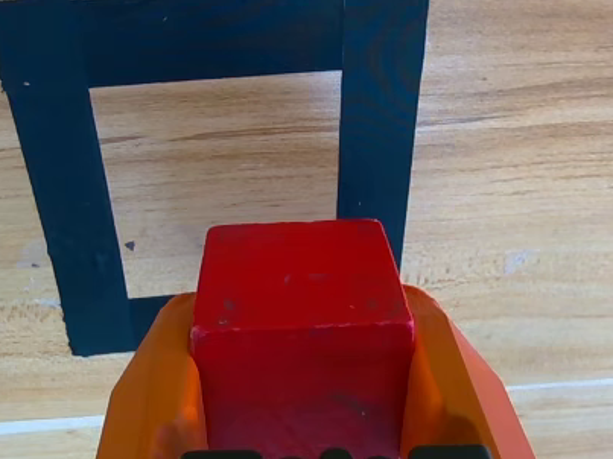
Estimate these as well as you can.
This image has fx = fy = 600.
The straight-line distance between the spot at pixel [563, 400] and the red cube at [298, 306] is 0.150 m.
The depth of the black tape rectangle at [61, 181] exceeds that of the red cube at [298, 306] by 0.045 m.
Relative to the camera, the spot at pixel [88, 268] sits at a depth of 0.168 m.
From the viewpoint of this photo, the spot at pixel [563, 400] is 0.217 m away.
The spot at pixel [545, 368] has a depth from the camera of 0.208 m.
